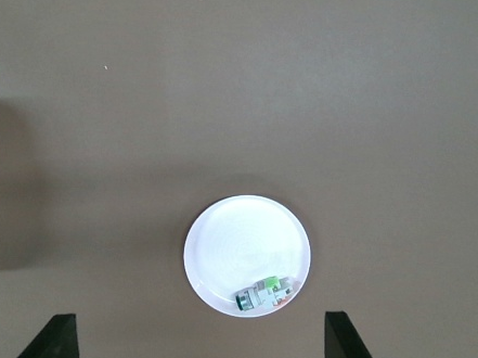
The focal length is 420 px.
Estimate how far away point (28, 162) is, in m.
0.614
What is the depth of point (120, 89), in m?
0.599
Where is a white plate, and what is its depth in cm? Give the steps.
Pixel: (246, 239)
Endpoints: (184, 256), (309, 256)
Size in pixels = 309 - 184 = 125 px
Physical size ≈ 18.3 cm
Distance = focal length × physical size / size in pixels = 420 × 18.3 / 125 = 61.5 cm
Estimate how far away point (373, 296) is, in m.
0.632
